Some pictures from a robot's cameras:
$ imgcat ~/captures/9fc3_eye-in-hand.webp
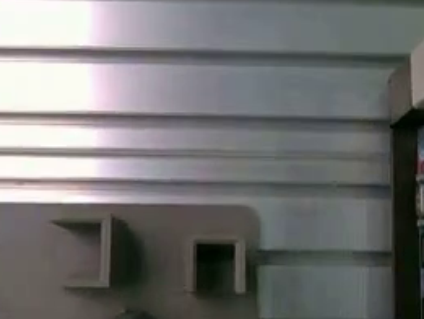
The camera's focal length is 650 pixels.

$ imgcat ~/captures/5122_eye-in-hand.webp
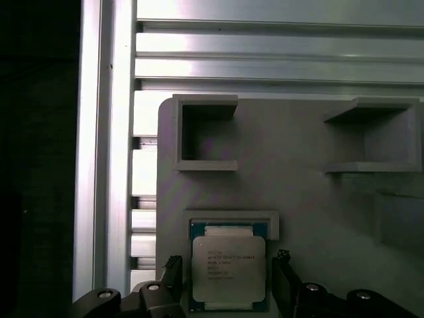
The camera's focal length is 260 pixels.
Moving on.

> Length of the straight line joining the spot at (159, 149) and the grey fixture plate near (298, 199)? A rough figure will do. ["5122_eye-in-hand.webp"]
96 mm.
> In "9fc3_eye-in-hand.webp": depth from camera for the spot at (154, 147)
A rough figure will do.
384 mm.
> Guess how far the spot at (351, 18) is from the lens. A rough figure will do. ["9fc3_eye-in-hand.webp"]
397 mm.
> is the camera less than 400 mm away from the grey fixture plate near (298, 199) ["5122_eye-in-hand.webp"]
Yes.
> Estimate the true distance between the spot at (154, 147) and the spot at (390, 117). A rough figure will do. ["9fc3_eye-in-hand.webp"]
137 mm.
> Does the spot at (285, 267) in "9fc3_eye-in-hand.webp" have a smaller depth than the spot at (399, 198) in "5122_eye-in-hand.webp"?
No.
